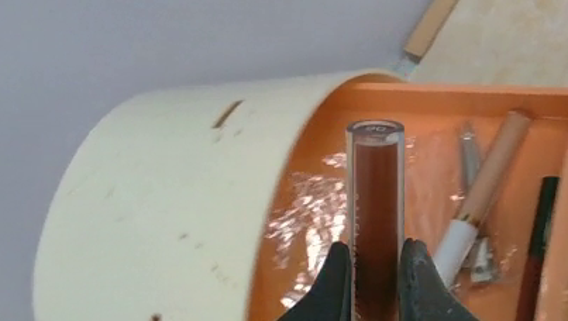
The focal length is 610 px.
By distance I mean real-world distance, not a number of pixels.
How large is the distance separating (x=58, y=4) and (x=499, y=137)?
0.27m

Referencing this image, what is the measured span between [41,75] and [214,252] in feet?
0.63

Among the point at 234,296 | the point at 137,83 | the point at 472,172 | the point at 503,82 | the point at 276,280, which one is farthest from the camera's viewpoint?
the point at 503,82

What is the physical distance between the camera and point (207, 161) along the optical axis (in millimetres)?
303

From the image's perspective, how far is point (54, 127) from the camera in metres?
0.41

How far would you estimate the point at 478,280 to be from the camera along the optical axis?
26.5 centimetres

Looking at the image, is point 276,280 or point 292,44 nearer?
point 276,280

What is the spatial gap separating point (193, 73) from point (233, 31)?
0.143ft

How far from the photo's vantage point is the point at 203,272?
0.28 metres

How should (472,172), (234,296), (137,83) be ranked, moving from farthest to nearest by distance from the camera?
(137,83)
(472,172)
(234,296)

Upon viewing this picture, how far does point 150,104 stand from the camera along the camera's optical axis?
0.38 metres

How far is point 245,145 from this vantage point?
294 millimetres

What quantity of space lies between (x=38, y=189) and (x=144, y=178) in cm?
13.0

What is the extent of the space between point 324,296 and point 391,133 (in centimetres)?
4.7

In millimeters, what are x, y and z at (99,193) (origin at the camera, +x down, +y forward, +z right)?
(18, 344, -96)

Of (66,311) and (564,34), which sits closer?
(66,311)

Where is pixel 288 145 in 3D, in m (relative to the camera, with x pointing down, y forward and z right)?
(-0.007, 0.278, 0.003)

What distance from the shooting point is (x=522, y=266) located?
0.26 meters

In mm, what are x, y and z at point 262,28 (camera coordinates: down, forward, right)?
(-102, 485, -14)

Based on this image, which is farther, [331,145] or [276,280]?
[331,145]

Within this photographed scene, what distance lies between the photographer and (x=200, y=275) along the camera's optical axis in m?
0.28

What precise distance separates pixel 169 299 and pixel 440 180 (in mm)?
141

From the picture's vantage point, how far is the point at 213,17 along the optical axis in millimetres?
454
